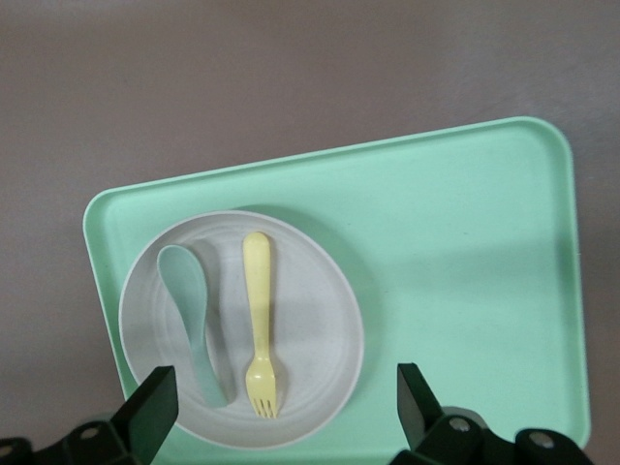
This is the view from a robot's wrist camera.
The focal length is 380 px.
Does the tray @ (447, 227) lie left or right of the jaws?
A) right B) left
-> A
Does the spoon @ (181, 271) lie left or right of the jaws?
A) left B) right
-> A
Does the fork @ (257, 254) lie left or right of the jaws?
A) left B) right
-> A
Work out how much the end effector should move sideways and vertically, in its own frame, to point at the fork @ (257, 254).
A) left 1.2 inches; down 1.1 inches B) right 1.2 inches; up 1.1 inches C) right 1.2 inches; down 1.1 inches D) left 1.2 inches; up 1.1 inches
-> D
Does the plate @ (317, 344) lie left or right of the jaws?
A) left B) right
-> B
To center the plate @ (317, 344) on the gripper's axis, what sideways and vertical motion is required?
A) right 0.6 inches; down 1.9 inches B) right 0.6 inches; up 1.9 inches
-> A
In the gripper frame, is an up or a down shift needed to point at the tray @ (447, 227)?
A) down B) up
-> B
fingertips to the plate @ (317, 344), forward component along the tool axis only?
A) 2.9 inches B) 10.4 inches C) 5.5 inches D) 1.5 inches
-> C
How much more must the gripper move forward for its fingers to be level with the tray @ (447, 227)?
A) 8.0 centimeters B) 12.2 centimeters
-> B
